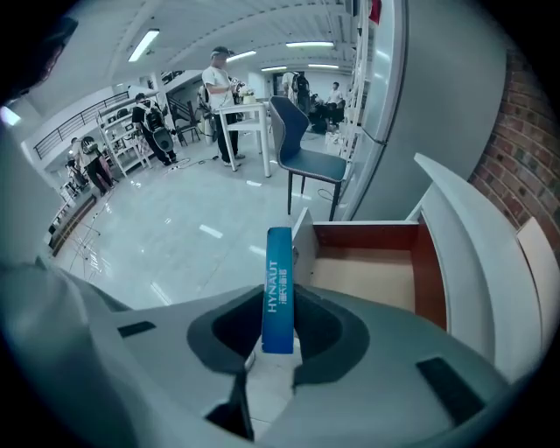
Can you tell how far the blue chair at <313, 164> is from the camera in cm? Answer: ~78 cm
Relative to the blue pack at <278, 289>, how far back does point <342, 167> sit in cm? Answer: ~68 cm
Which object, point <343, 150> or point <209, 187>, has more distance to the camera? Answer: point <343, 150>
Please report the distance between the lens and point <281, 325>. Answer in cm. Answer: ~8 cm
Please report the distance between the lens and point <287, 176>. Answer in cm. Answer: ~146 cm
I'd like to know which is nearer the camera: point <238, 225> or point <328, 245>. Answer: point <328, 245>
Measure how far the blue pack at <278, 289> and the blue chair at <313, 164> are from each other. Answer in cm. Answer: ~84 cm
